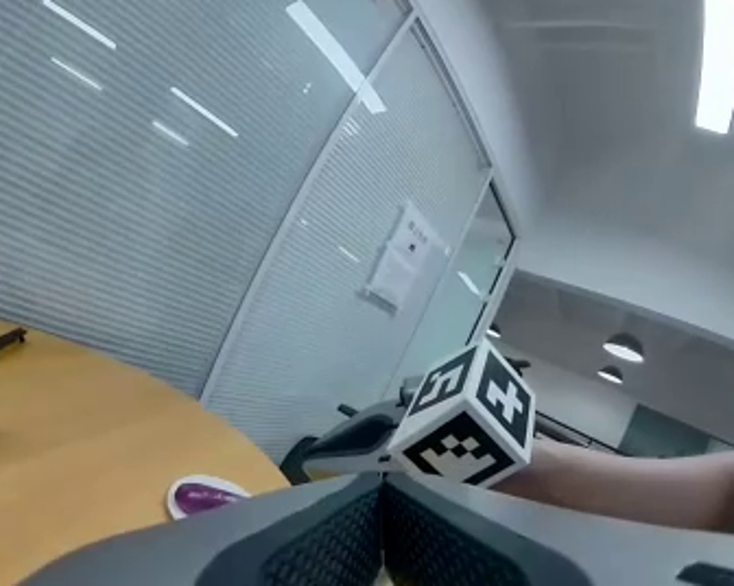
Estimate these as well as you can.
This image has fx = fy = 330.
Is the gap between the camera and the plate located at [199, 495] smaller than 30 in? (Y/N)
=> Y.
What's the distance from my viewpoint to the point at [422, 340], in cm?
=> About 205.0 cm.
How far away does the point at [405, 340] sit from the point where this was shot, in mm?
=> About 1897 mm.
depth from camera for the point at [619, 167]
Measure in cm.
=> About 225.7 cm.
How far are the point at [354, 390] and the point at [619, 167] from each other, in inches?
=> About 108.0 in.
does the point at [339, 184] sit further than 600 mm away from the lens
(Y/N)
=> Y.
